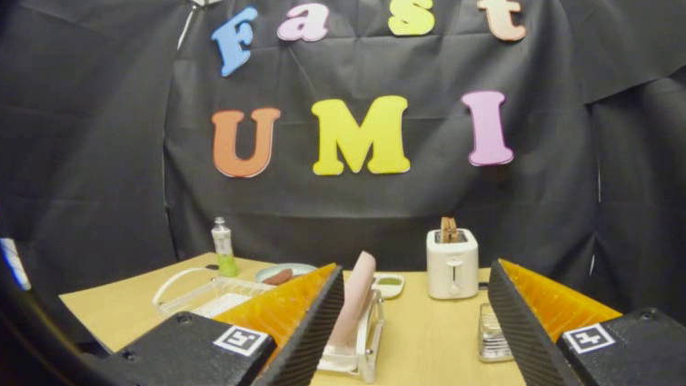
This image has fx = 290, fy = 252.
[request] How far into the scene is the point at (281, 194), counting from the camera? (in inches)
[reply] 42.9 inches.
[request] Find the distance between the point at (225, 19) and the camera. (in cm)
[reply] 112.9 centimeters.
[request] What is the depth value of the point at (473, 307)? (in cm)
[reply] 55.6 centimeters.
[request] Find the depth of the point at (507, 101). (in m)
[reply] 0.871 meters.
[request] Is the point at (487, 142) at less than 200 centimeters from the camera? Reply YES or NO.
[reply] YES.
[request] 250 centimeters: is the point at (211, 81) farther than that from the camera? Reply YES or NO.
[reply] NO.
